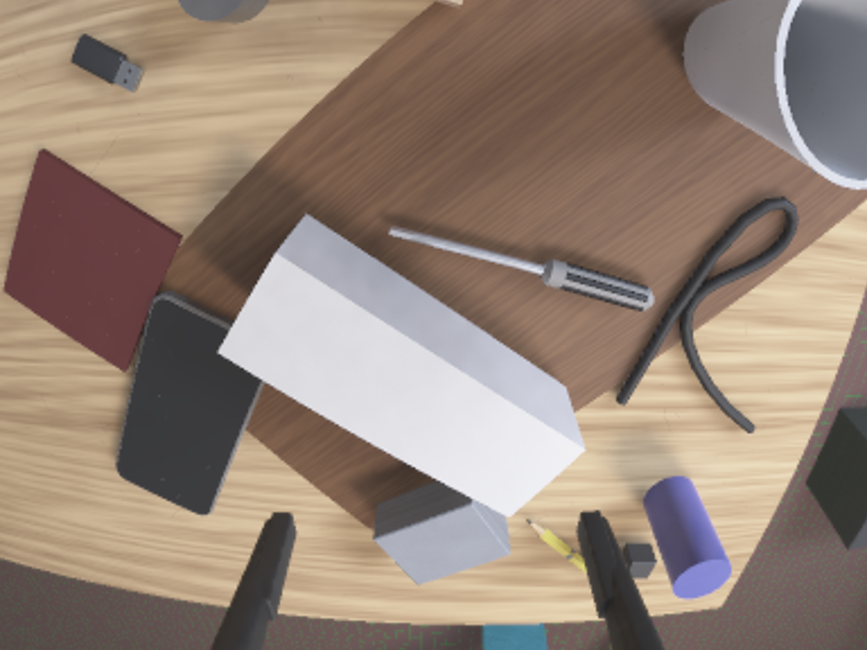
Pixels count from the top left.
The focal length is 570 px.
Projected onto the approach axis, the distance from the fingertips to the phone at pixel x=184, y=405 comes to 14.2 cm.
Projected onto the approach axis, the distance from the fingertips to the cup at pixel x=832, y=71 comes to 10.0 cm.
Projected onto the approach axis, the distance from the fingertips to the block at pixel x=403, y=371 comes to 9.5 cm.
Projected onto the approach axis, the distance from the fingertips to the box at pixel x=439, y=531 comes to 12.0 cm.
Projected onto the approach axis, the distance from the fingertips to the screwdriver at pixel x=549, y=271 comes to 13.4 cm.
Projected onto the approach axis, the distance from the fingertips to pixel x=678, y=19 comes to 14.1 cm.
